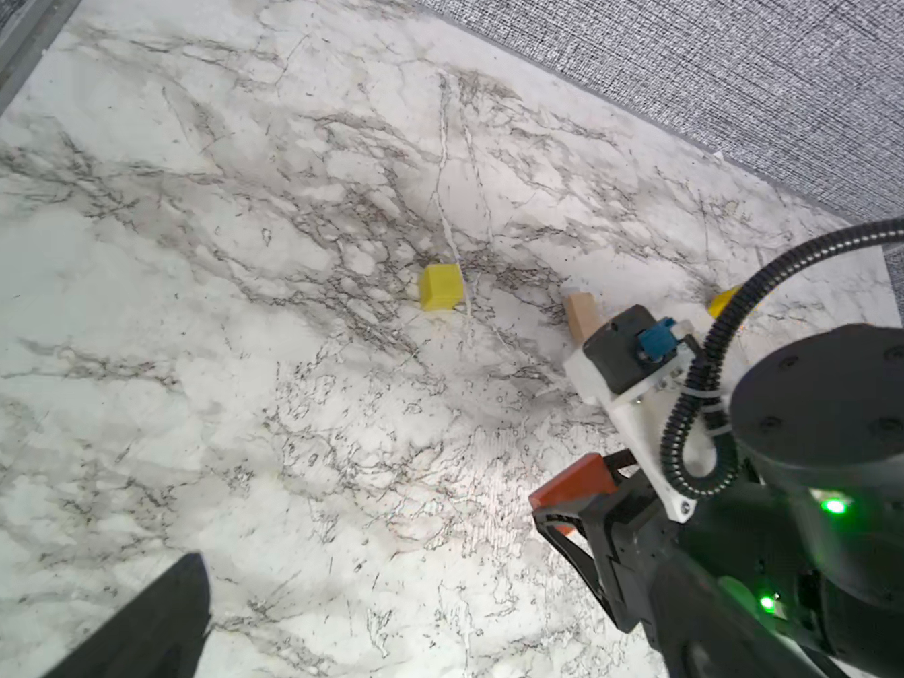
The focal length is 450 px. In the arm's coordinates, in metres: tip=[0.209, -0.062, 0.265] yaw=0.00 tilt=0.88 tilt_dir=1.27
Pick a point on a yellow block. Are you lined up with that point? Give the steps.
Yellow block: pixel (442, 279)
Where the gripper would land if lowered vertically: (299, 530)
Error right in the picture ≈ 0.103 m
Error up in the picture ≈ 0.189 m
Picture right, in the arm's axes = (cos(yaw), sin(yaw)) = (cos(0.00), sin(0.00)) = (1.000, 0.000)
Picture up, in the arm's axes = (-sin(yaw), cos(yaw)) = (0.000, 1.000)
Move = error right × picture right + error up × picture up = 0.103 × (1.000, 0.000) + 0.189 × (0.000, 1.000) = (0.103, 0.189) m
New position = tip + move = (0.209, -0.062) + (0.103, 0.189) = (0.312, 0.127) m
Length of the move = √(0.103² + 0.189²) = 0.215 m
Lined up (within 0.02 m)? 0.215 ≥ 0.02, so no
